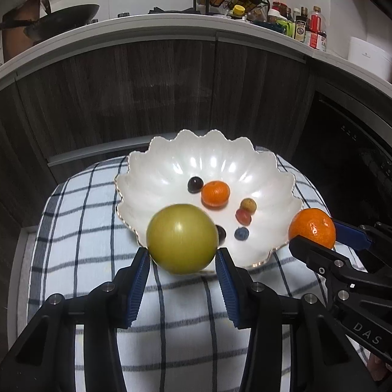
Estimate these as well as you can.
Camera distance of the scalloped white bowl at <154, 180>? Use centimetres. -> Maybe 32.5 centimetres.
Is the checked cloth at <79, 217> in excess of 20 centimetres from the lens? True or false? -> True
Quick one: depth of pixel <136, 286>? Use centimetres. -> Maybe 8.1 centimetres.
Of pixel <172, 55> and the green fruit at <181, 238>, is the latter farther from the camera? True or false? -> False
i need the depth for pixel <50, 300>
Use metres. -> Roughly 0.055 metres from the viewpoint.
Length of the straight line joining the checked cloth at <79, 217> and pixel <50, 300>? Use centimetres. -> About 26.1 centimetres, straight-line.
